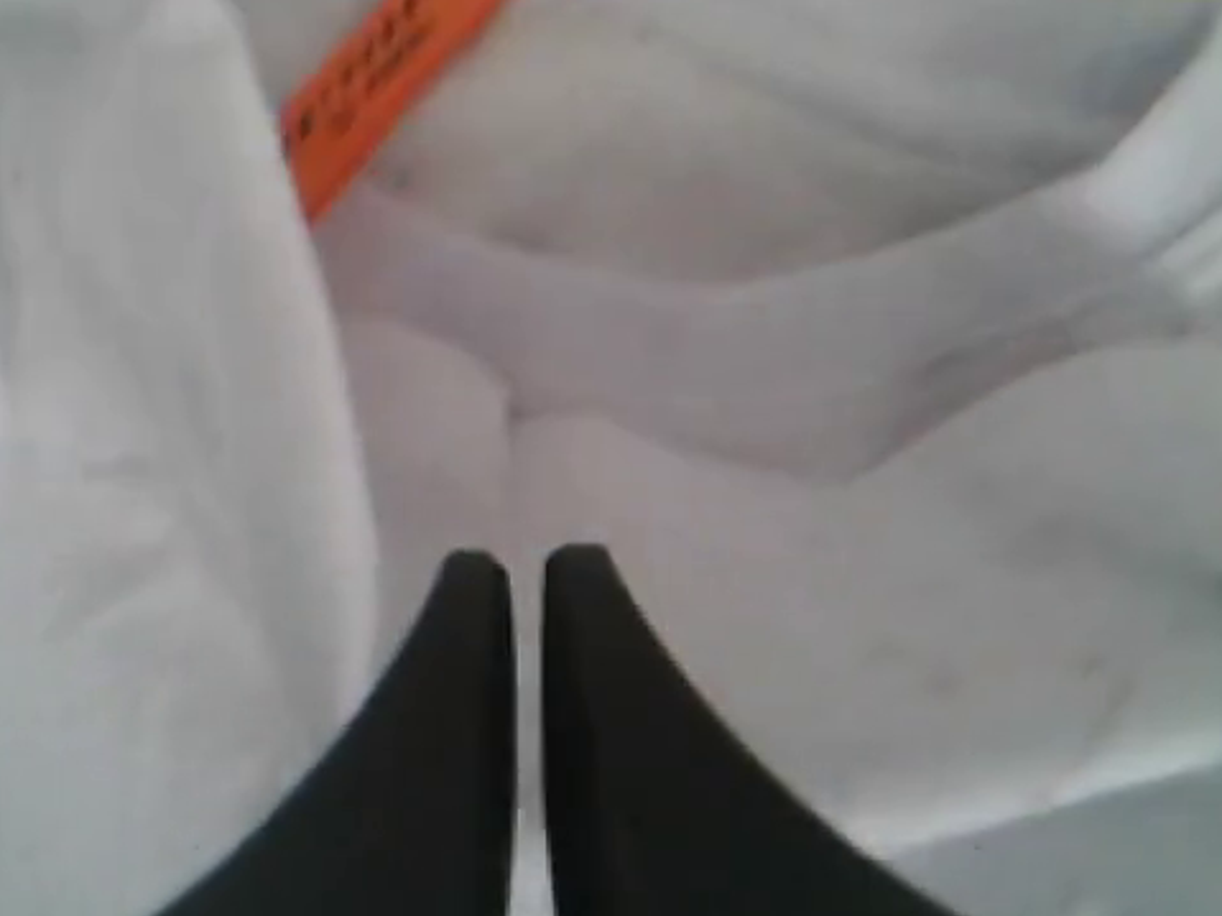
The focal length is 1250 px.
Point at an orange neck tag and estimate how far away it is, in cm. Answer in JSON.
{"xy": [406, 49], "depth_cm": 19.1}
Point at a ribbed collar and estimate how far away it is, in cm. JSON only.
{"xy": [1139, 210], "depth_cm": 17.0}
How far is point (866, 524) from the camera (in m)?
0.19
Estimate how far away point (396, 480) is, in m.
0.20
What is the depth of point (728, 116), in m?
0.19
